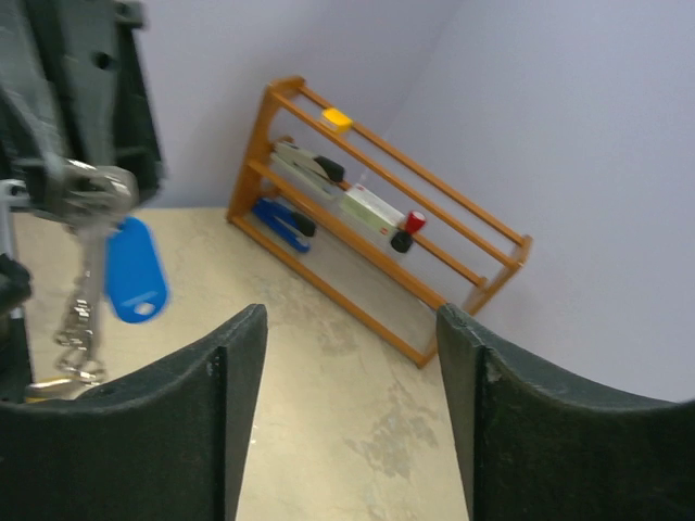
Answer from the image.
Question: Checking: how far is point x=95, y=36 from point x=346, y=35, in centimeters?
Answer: 68.7 cm.

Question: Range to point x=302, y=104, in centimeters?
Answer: 78.2 cm.

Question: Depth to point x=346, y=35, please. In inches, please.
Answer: 30.7 in.

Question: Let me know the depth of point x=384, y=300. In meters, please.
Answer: 0.908 m.

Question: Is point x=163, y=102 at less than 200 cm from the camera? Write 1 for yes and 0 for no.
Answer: 1

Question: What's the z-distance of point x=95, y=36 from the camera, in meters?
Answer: 0.183 m.

